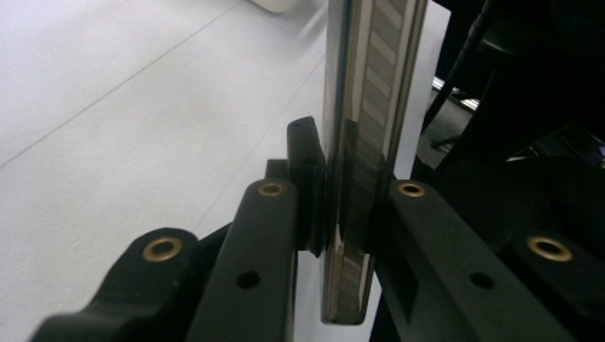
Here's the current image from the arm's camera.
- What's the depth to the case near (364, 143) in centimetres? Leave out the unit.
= 7
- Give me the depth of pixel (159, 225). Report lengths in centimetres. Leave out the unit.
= 16
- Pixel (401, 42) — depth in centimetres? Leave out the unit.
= 6
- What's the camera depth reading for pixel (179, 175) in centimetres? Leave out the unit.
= 17
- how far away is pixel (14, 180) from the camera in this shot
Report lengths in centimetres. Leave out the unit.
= 15
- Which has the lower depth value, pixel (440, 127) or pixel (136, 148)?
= pixel (136, 148)
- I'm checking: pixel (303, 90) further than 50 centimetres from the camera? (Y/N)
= N
